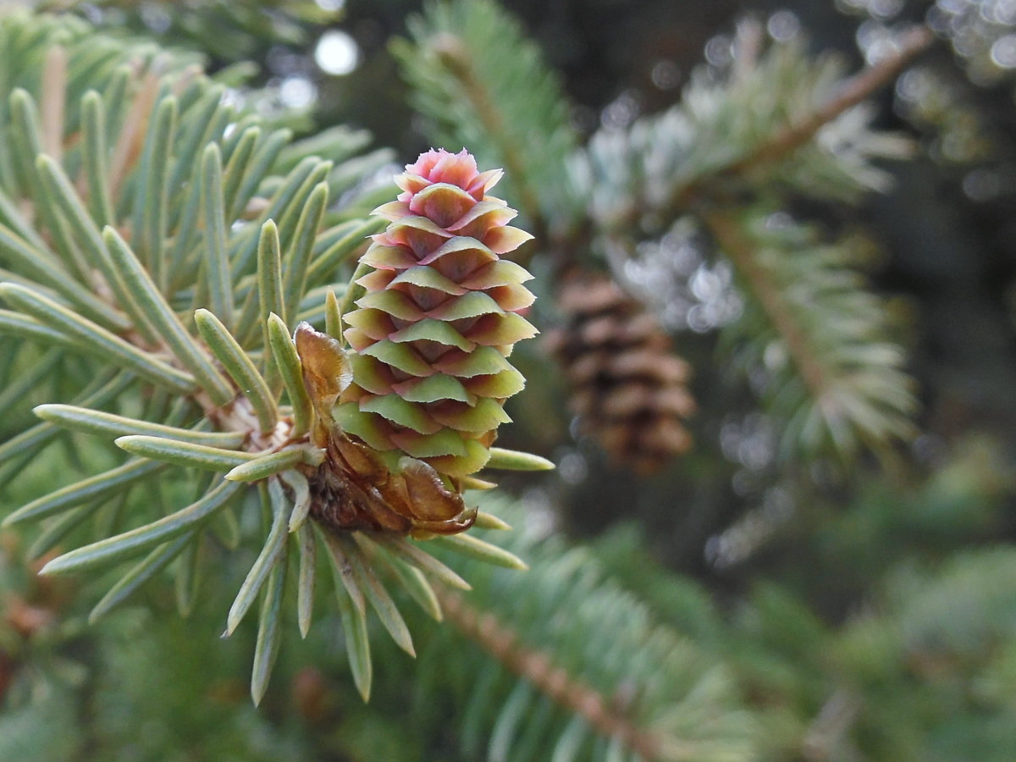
- What does the brown mature pine cone @ [621, 372] measure lengthwise, in centimeters? Number only.
= 3.2
- What does the young spruce cone @ [421, 355] measure lengthwise, in centimeters? Number only.
= 3.1
- Using depth, how far is the young spruce cone @ [421, 355] from the brown mature pine cone @ [621, 372], in centimeters? Number only.
= 8.8
- Can you tell how far the young spruce cone @ [421, 355] is from the camera, in centimeters? Number only.
= 10.0
